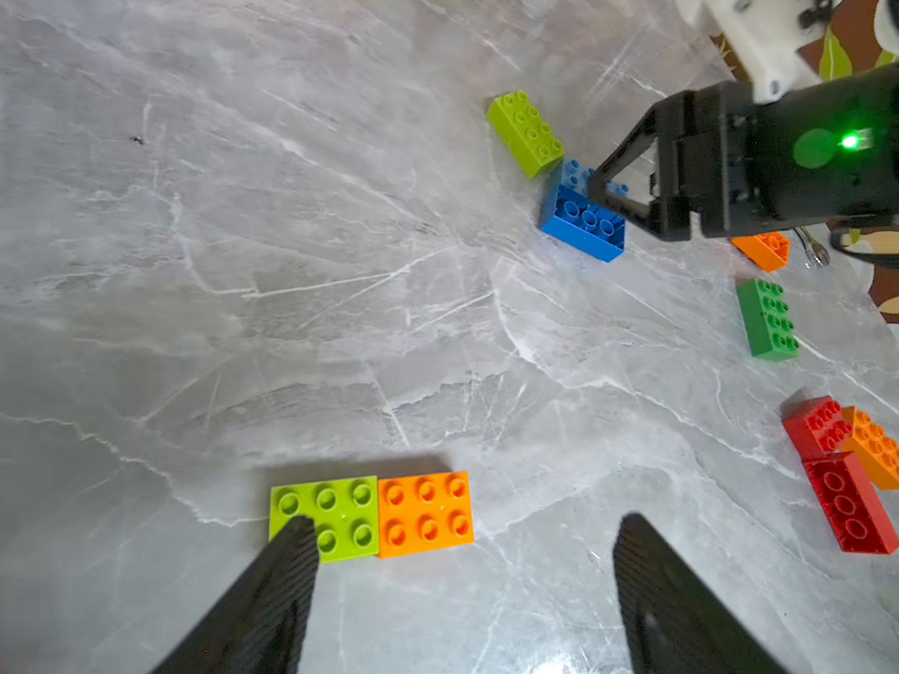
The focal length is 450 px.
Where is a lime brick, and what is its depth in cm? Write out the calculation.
Location: (515, 118)
Edges: (500, 96), (550, 168)
Size in pixels = √((550 − 500)² + (168 − 96)²) = 88 px
True size ≈ 6.7 cm
Depth = focal length × true size ÷ size in pixels = 450 × 6.7 ÷ 88 = 34.3 cm
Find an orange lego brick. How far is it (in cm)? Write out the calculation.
Location: (426, 505)
Edges: (379, 519), (470, 509)
Size in pixels = √((470 − 379)² + (519 − 509)²) = 92 px
True size ≈ 4.6 cm
Depth = focal length × true size ÷ size in pixels = 450 × 4.6 ÷ 92 = 22.5 cm
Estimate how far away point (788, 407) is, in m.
0.385
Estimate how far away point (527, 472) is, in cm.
27.1
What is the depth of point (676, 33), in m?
0.571
